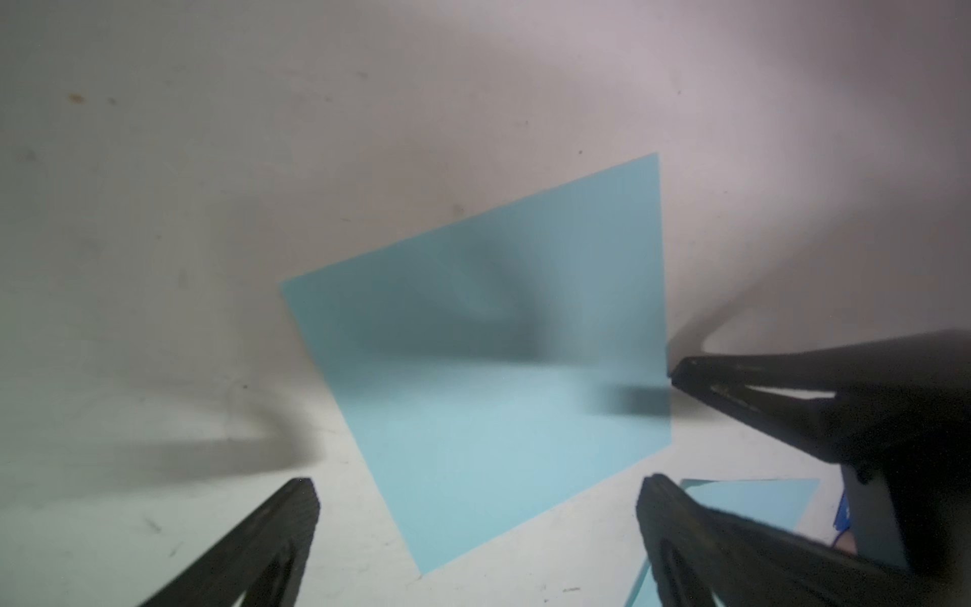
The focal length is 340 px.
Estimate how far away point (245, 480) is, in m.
0.10
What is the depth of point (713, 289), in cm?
13.2
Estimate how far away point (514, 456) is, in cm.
13.1
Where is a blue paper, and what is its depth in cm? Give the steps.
Pixel: (487, 336)
Endpoints: (350, 428), (664, 317)
Span in the image = √((664 - 350)² + (428 - 317)²) = 333 px
Physical span ≈ 11.8 cm
Distance from the camera = focal length · physical span / span in the image = 340 · 11.8 / 333 = 12.0 cm
